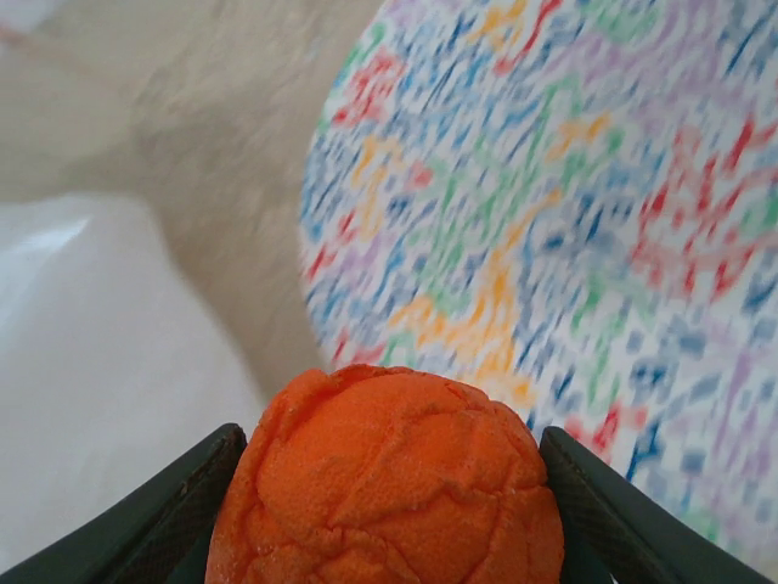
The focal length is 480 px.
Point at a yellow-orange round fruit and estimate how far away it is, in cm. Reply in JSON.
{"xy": [379, 475], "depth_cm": 7.2}
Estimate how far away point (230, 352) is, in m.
0.28
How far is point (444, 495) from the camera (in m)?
0.07
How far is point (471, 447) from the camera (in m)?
0.08
